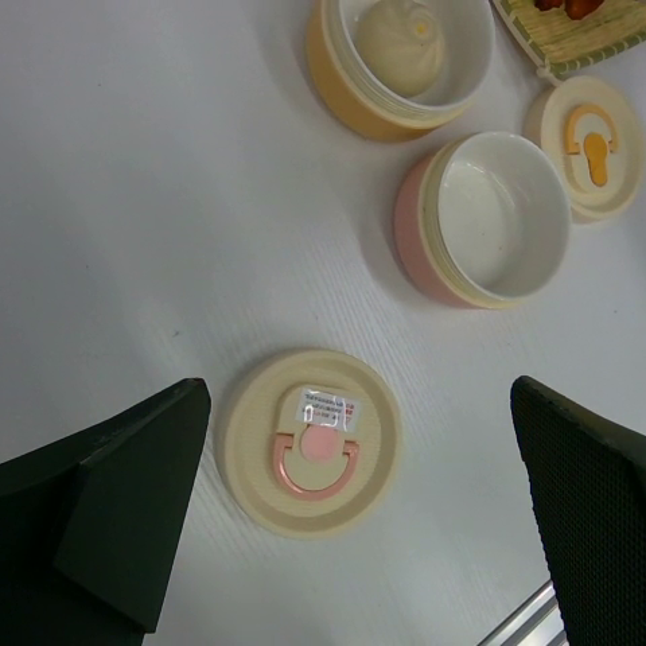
1. How far in front of the tool tip does the round cream plastic lid @ (310, 429) sit along the tool axis, ignoring sideways offset (mm)? Tell me briefly.
Around 73 mm forward.
2. With respect to the gripper, is the round cream plastic lid @ (310, 429) located on the left or on the right? Answer in a sentence.
The answer is left.
